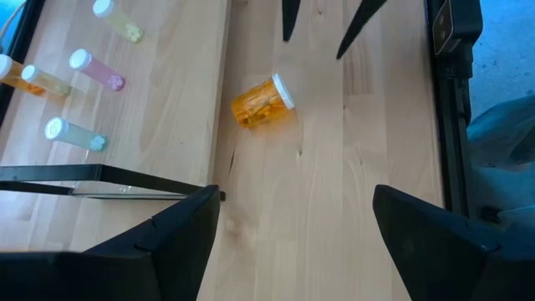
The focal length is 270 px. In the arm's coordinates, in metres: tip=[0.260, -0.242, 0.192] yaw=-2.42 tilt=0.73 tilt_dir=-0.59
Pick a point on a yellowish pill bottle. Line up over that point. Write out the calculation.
Yellowish pill bottle: at (264, 104)
Going straight down, the gripper lands at: (322, 232)
Error right in the picture ≈ -0.054 m
Error up in the picture ≈ 0.141 m
Picture right, in the arm's axes = (cos(yaw), sin(yaw)) = (cos(-2.42), sin(-2.42)) = (-0.751, -0.661)
Picture up, in the arm's axes = (-sin(yaw), cos(yaw)) = (0.661, -0.751)
Move = error right × picture right + error up × picture up = -0.054 × (-0.751, -0.661) + 0.141 × (0.661, -0.751) = (0.134, -0.070) m
New position = tip + move = (0.260, -0.242) + (0.134, -0.070) = (0.394, -0.312) m
Length of the move = √(0.134² + (-0.070)²) = 0.151 m
Lined up before the move (within 0.02 m)? 0.151 ≥ 0.02, so no
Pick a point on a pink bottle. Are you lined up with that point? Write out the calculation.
Pink bottle: at (84, 63)
Going straight down, the gripper lands at: (322, 232)
Error right in the picture ≈ -0.262 m
Error up in the picture ≈ 0.194 m
Picture right, in the arm's axes = (cos(yaw), sin(yaw)) = (cos(-2.42), sin(-2.42)) = (-0.751, -0.661)
Picture up, in the arm's axes = (-sin(yaw), cos(yaw)) = (0.661, -0.751)
Move = error right × picture right + error up × picture up = -0.262 × (-0.751, -0.661) + 0.194 × (0.661, -0.751) = (0.325, 0.027) m
New position = tip + move = (0.260, -0.242) + (0.325, 0.027) = (0.585, -0.215) m
Length of the move = √(0.325² + 0.027²) = 0.326 m
Lined up (within 0.02 m)? 0.326 ≥ 0.02, so no
